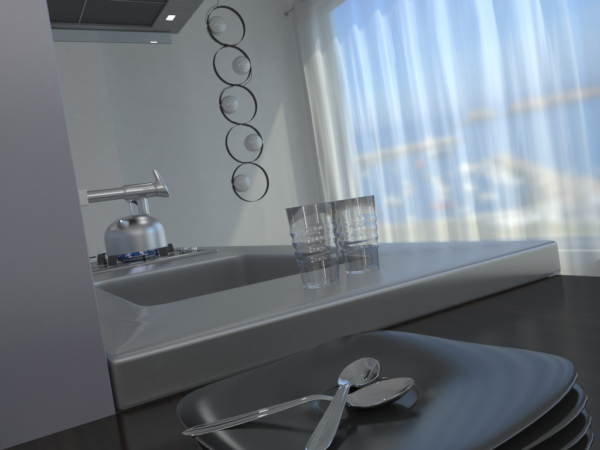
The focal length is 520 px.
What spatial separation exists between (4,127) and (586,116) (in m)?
3.18

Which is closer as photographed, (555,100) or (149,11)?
(149,11)

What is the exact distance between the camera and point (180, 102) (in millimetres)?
4938

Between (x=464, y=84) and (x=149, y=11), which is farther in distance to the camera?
(x=464, y=84)

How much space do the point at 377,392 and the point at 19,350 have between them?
331mm

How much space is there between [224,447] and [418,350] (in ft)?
0.63

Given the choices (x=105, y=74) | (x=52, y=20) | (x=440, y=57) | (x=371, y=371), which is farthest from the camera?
(x=105, y=74)

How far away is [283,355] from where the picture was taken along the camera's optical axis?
0.61m

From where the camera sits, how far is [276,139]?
543 centimetres

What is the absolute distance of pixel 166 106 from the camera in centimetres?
487

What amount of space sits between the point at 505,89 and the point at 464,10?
26.2 inches

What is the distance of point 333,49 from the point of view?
494cm

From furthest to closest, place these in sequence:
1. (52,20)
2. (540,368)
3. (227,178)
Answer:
1. (227,178)
2. (52,20)
3. (540,368)

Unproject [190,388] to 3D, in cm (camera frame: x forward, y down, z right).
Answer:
(55, 17, -12)

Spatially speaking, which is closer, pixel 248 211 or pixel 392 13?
pixel 392 13

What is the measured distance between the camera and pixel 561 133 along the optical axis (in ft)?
10.0

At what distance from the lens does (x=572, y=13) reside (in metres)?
2.94

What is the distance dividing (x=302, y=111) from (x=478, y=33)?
238cm

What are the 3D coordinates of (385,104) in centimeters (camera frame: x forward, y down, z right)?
(441, -102, 73)

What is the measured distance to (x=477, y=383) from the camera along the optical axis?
0.34 meters

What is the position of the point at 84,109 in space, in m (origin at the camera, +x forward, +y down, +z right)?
(3.70, -0.83, -1.54)

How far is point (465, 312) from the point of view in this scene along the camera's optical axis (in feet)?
2.30

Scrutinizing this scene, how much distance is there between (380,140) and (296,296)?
3.90m
